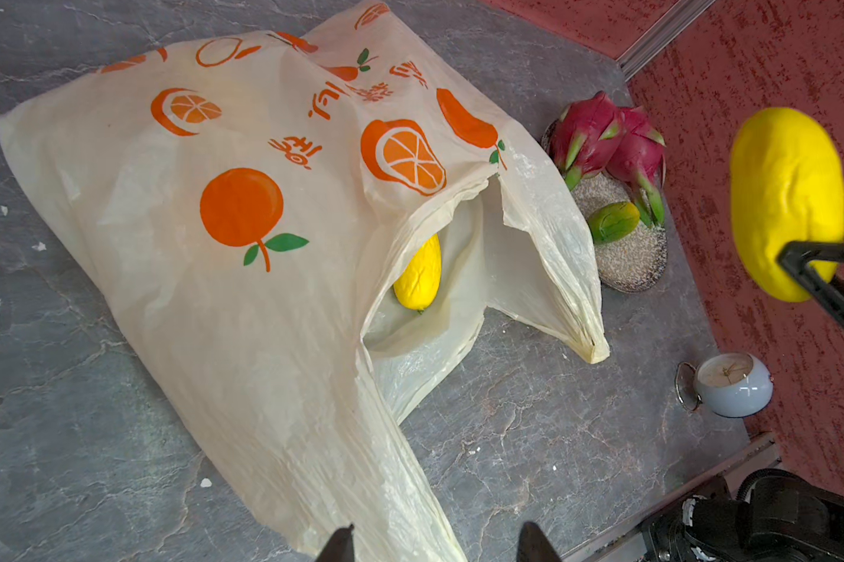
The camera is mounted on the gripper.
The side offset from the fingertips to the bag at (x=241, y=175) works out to 0.107 metres left.
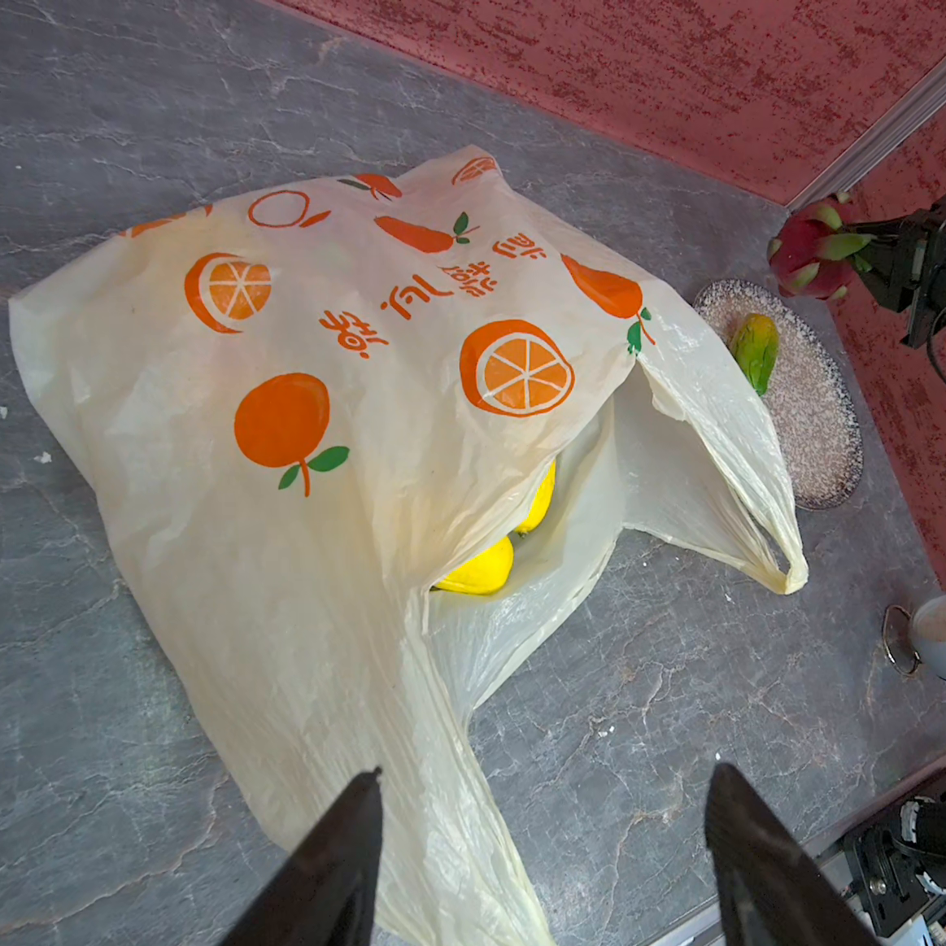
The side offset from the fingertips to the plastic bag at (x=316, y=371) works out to 0.100 metres left.
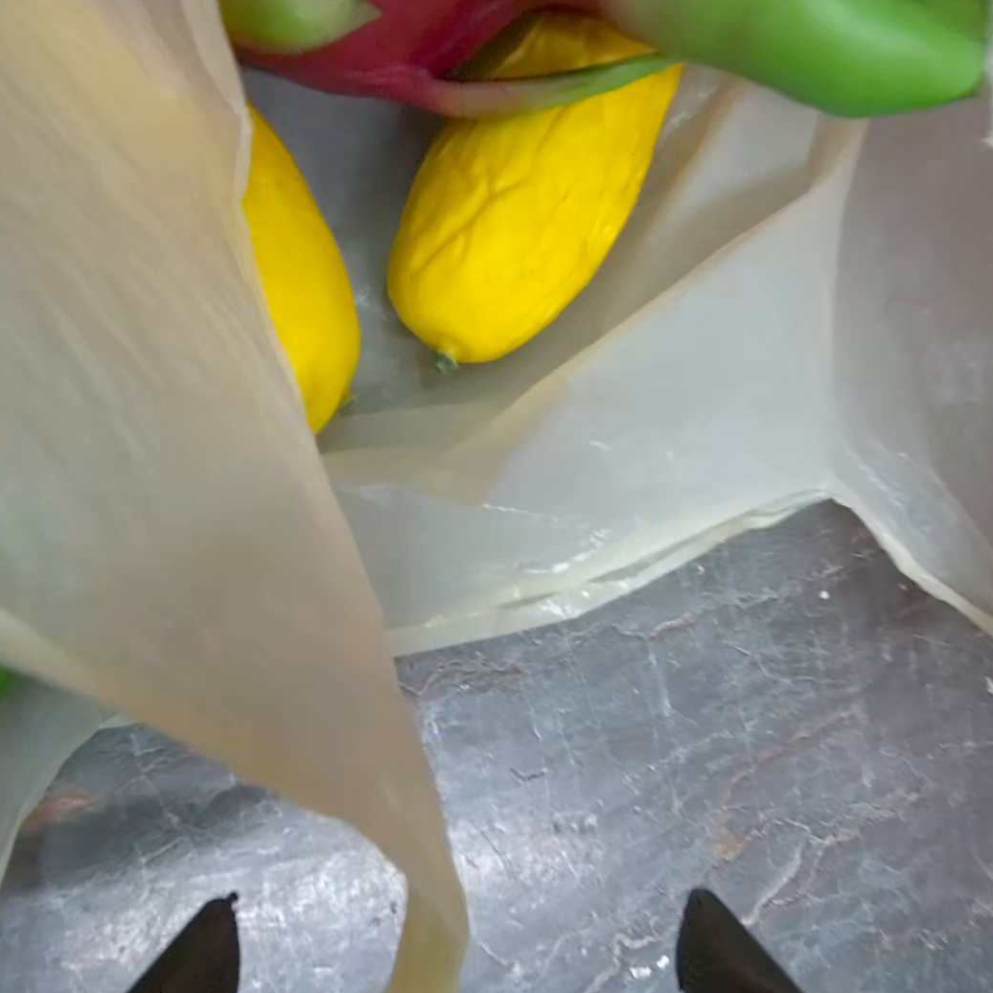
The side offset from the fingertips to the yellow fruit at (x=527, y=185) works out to 0.014 metres right.
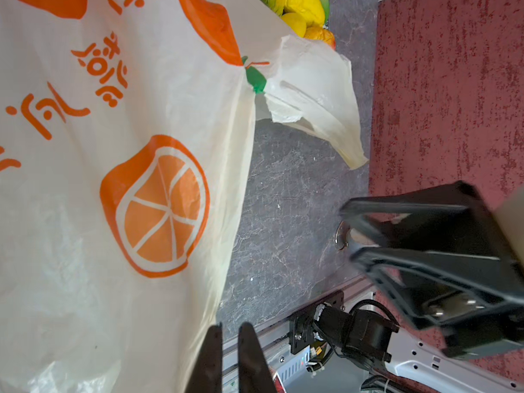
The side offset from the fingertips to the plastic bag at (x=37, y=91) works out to 0.085 metres left.
